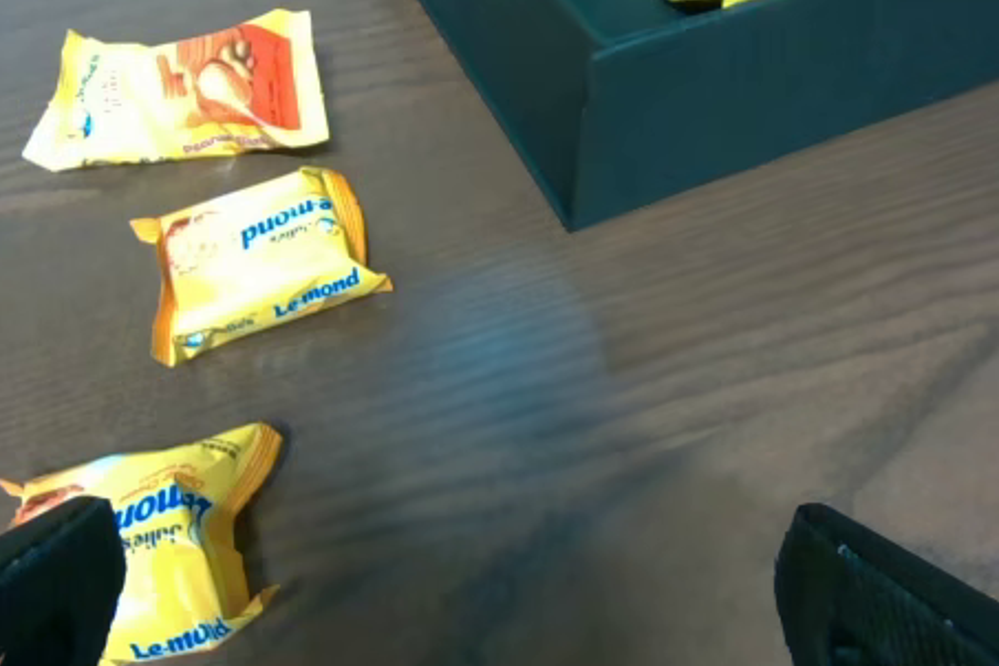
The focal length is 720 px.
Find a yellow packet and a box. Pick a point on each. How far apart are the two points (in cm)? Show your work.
Yellow packet: pixel (259, 250), depth ≈ 23.9 cm
Box: pixel (651, 95), depth ≈ 22.0 cm
Gap in the image plane ≈ 13.4 cm
Depth gap = 23.9 − 22.0 = 1.9 cm
Total distance = √(gap in the image plane² + depth gap²) = √(13.4² + 1.9²) = 13.5 cm
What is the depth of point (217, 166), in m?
0.295
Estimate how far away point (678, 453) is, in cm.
21.0
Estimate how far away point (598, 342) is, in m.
0.234
